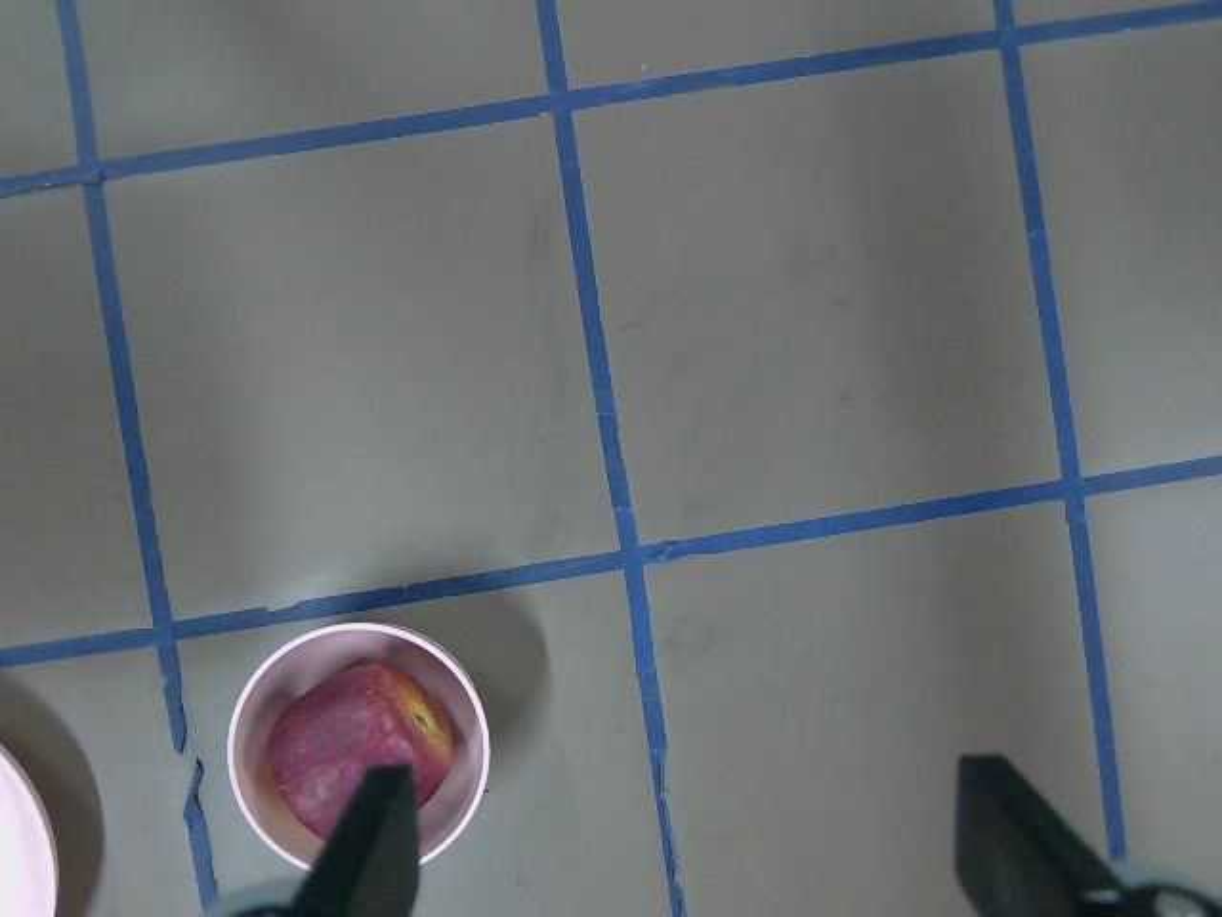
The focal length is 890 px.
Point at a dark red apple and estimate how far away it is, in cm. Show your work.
Position in the image: (367, 717)
Edges: (278, 790), (440, 709)
Apparent size = √((440 − 278)² + (790 − 709)²) = 181 px
True size ≈ 8.4 cm
Depth = focal length × true size / apparent size = 890 × 8.4 / 181 = 41.3 cm
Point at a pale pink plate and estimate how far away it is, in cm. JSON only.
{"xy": [27, 849], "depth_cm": 44.8}
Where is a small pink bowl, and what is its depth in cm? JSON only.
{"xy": [308, 660], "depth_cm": 44.6}
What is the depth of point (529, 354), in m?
0.457
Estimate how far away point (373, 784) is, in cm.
13.8
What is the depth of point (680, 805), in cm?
46.5
